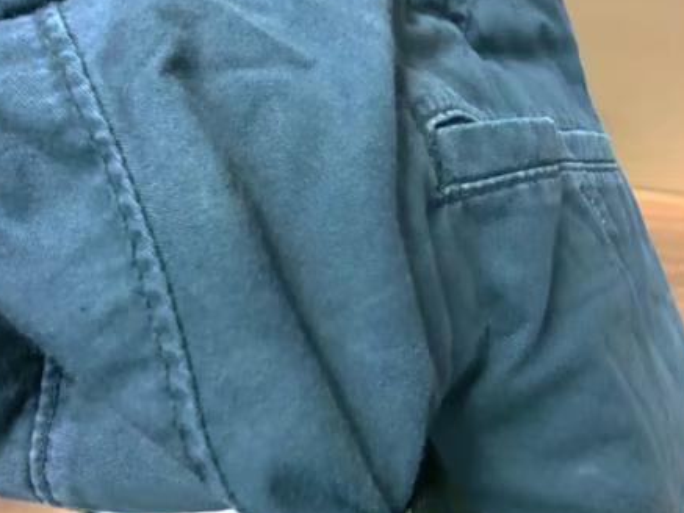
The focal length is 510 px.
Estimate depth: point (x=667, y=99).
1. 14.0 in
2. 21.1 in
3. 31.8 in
1

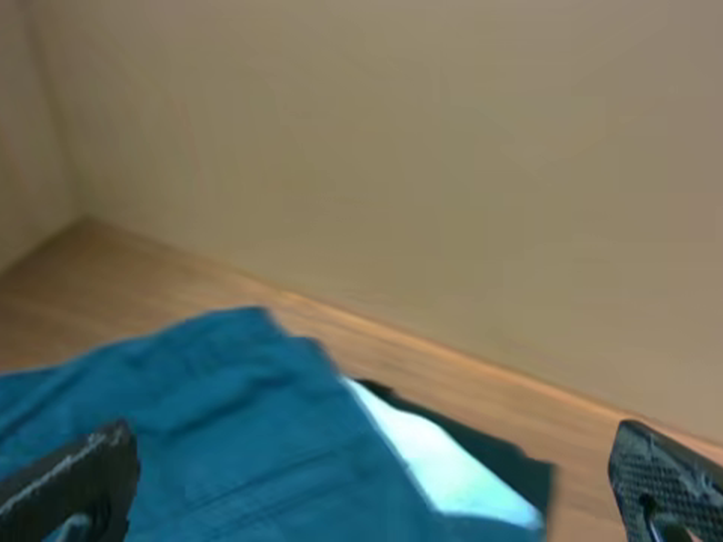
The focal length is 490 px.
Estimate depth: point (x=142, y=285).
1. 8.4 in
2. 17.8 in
2

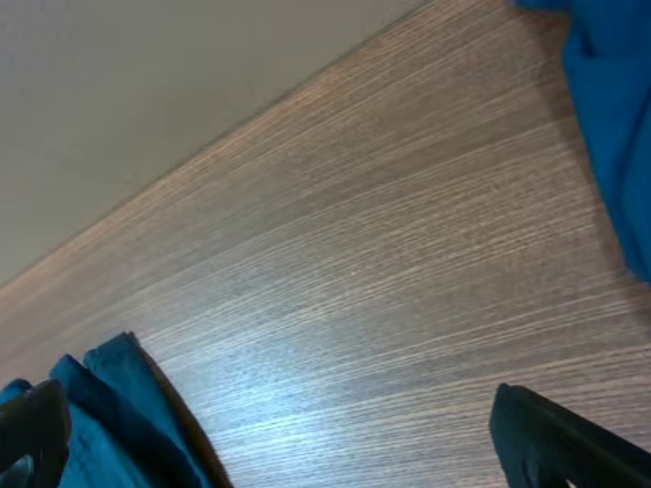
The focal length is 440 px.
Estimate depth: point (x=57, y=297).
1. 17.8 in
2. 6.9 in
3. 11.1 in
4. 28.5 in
1

